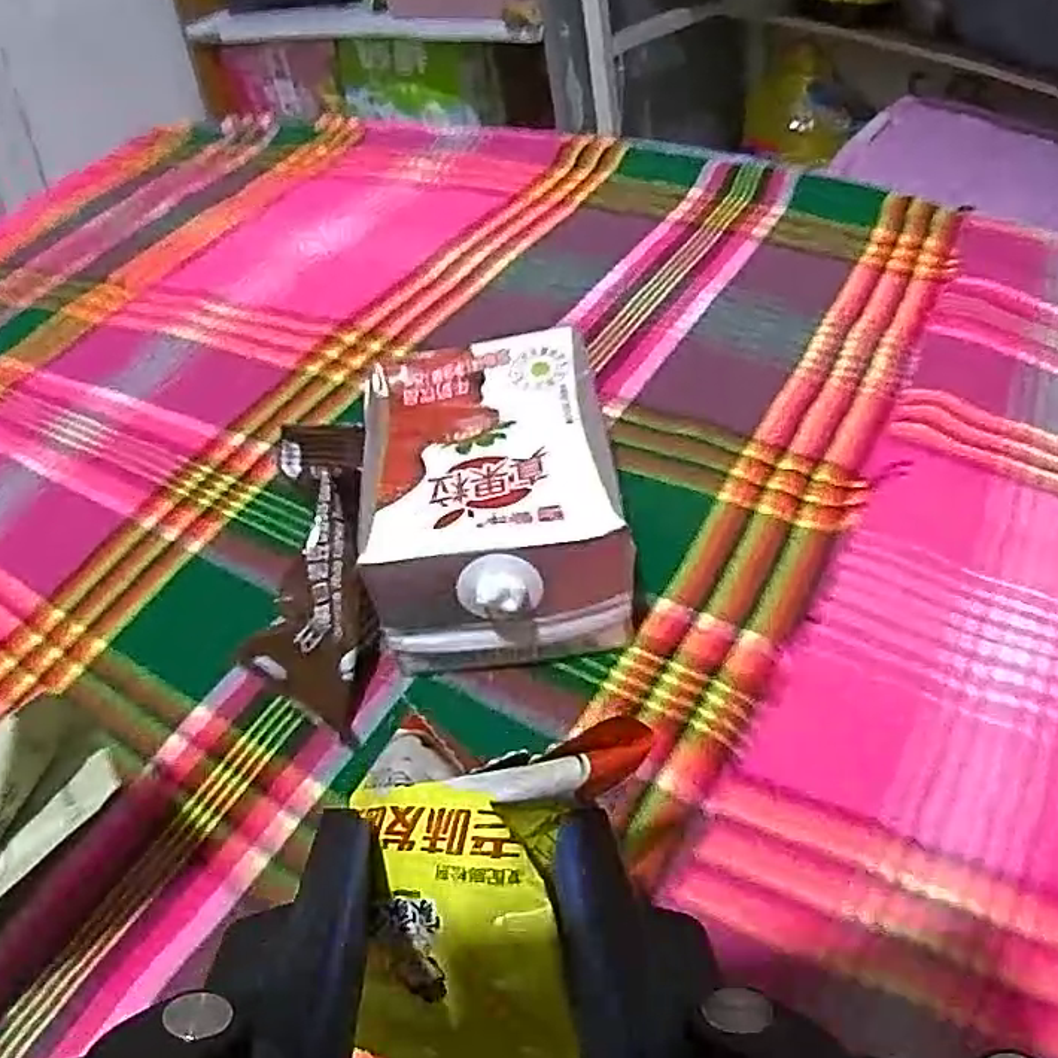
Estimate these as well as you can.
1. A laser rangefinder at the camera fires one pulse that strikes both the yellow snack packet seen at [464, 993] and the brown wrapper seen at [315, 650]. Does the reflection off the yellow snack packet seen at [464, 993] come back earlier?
Yes.
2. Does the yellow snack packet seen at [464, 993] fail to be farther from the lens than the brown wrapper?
Yes.
